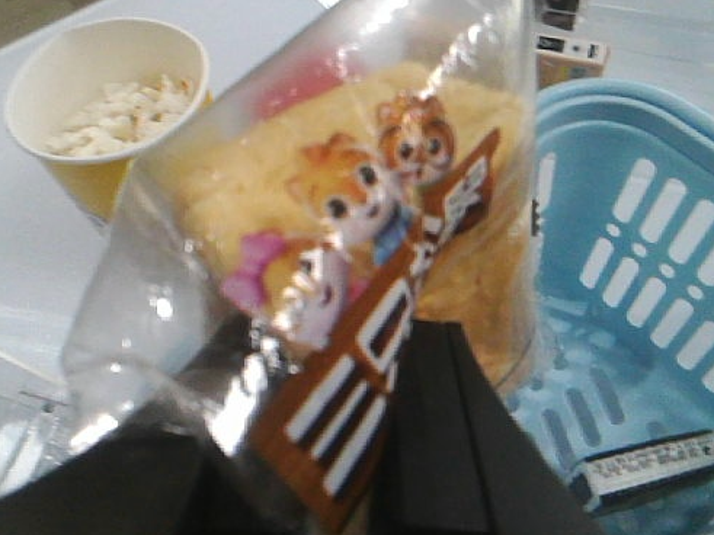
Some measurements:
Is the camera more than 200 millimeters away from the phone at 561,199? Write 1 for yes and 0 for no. Not visible.
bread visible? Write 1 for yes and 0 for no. 1
